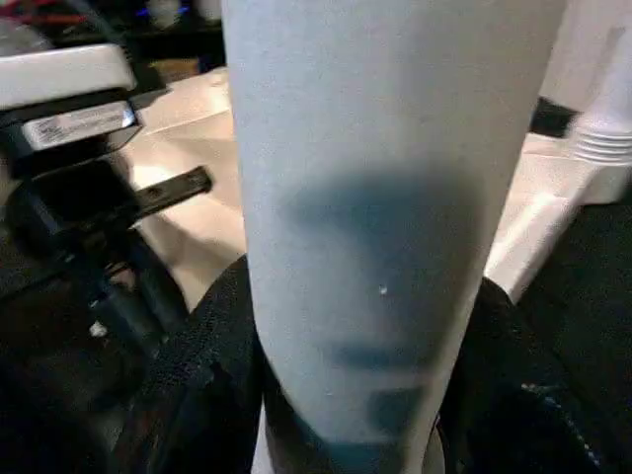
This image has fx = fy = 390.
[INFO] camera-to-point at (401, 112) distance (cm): 4
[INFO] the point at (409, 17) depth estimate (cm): 4
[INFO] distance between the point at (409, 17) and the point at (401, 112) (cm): 1
